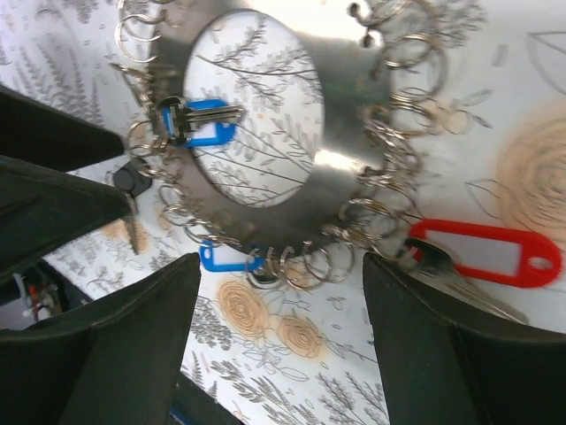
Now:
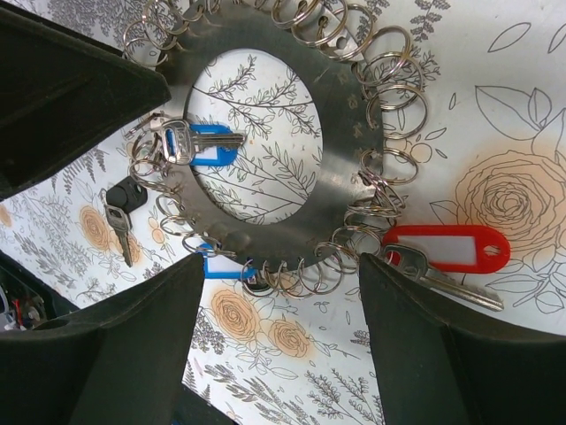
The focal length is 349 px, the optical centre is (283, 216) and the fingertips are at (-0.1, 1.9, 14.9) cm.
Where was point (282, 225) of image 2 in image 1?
[286, 207]
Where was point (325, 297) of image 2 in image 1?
[339, 291]
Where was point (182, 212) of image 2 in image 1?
[183, 201]
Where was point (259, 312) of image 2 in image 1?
[268, 306]
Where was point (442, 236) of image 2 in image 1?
[477, 238]
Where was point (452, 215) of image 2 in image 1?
[494, 198]
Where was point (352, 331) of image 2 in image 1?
[369, 331]
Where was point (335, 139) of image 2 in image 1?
[339, 108]
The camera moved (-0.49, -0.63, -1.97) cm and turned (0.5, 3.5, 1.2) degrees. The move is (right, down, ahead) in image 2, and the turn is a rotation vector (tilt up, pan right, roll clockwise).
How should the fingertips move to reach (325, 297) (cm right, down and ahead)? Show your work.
Same point in image 1: (339, 291)
Lens distortion: small
With the camera's turn undone = (339, 291) rotated by (-0.5, -3.5, -1.2) degrees = (319, 293)
Parallax in x = 319 - 325 = -6 px, too small to triangulate
Depth ≈ 18.8 cm
Right of the camera = (x - centre x) * depth / focal length = (325 - 283) * 18.8 / 349 = 2.3 cm
Down from the camera = (y - centre y) * depth / focal length = (297 - 216) * 18.8 / 349 = 4.4 cm
Offset = (right, down, depth) - fingertips = (2.3, 4.4, 18.8) - (-0.1, 1.9, 14.9) = (2.4, 2.5, 3.9) cm
Is that point where the fingertips would close? no
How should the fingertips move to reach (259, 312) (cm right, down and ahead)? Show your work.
Same point in image 1: (268, 306)
Lens distortion: small
With the camera's turn undone = (268, 306) rotated by (-0.5, -3.5, -1.2) degrees = (248, 310)
Parallax in x = 248 - 259 = -11 px
Pixels from centre = 248 - 283 = -35 px
Depth = (focal length * move right - pixels from centre * move ahead) / parallax = (349 * (-0.49) - (-35) * (-1.97)) / (-11) = (-171.01 - 68.95) / (-11) = -239.96 / (-11) = 21.8 cm
Right of the camera = (x - centre x) * depth / focal length = (259 - 283) * 21.8 / 349 = -1.5 cm
Down from the camera = (y - centre y) * depth / focal length = (312 - 216) * 21.8 / 349 = 6.0 cm
Offset = (right, down, depth) - fingertips = (-1.5, 6.0, 21.8) - (-0.1, 1.9, 14.9) = (-1.4, 4.1, 6.9) cm
Is that point where the fingertips would close? no
